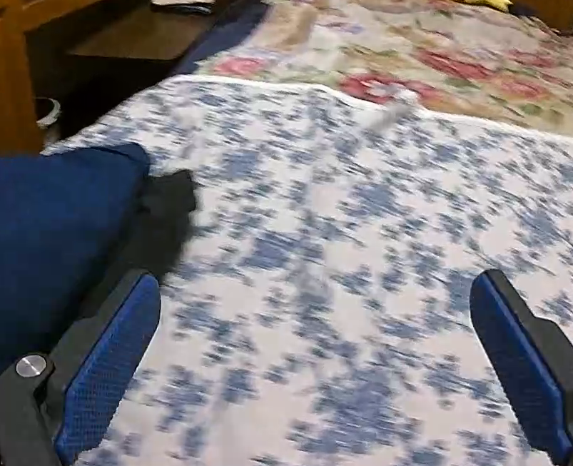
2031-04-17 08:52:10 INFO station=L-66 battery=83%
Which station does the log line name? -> The log line names station L-66.
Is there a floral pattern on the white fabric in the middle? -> Yes, the white fabric is covered in a floral pattern.
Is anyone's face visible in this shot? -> No, no face is visible.
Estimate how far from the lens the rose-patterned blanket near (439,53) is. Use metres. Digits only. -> 1.067
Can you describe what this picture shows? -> Two gripper fingers with blue inner pads reach over a white cloth with a blue floral print, with a dark navy item on the left and a colorful flowered fabric at the back.
